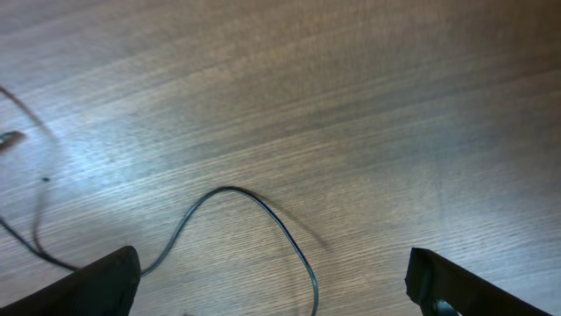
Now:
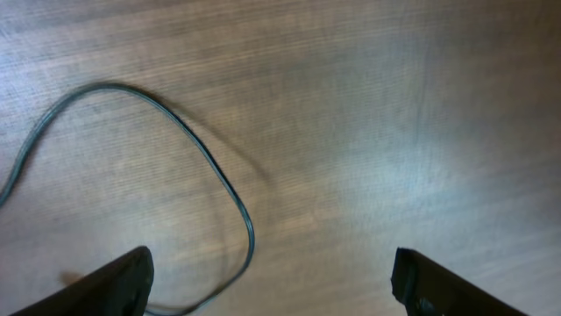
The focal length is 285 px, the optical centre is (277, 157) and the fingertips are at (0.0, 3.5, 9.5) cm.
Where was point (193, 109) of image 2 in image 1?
[275, 200]
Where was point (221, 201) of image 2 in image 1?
[293, 262]
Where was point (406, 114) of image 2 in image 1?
[429, 197]
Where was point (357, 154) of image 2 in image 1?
[394, 228]
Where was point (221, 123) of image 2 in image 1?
[293, 208]
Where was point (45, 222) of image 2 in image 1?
[181, 274]
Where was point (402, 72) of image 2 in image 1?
[419, 167]
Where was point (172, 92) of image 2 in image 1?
[262, 191]
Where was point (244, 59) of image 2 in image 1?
[307, 168]
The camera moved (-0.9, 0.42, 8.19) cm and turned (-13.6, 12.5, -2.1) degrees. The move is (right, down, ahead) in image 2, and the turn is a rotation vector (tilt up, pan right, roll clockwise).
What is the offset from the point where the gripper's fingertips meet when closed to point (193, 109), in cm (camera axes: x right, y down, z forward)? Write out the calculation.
Match in image 1: (275, 200)
Lens distortion: small
Without the rotation = (275, 200) rotated by (13.6, -12.5, 2.1) degrees = (211, 131)
Parallax in y = 131 − 109 = 22 px
Pixels from centre = 131 − 157 = -26 px
Depth = (focal length × move down − pixels from centre × move ahead) / parallax = (285 × 0.42 − (-26) × 8.19) / 22 = (119.7 − (-212.94)) / 22 = 332.64 / 22 = 15.1 cm
Right of the camera = (x − centre x) × depth / focal length = (193 − 277) × 15.1 / 285 = -4.5 cm
Down from the camera = (y − centre y) × depth / focal length = (109 − 157) × 15.1 / 285 = -2.5 cm
Offset = (right, down, depth) − fingertips = (-4.5, -2.5, 15.1) − (0.0, 3.5, 9.5) = (-4.5, -6.0, 5.6) cm
Between the fingers? no
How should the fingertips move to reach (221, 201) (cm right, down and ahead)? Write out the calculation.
Match in image 1: (293, 262)
Lens distortion: small, but the point shifts too little to triangulate reliably
Depth by eye ≈ 17.9 cm
Right of the camera = (x − centre x) × depth / focal length = (221 − 277) × 17.9 / 285 = -3.5 cm
Down from the camera = (y − centre y) × depth / focal length = (201 − 157) × 17.9 / 285 = 2.8 cm
Offset = (right, down, depth) − fingertips = (-3.5, 2.8, 17.9) − (0.0, 3.5, 9.5) = (-3.5, -0.7, 8.4) cm
Between the fingers? no
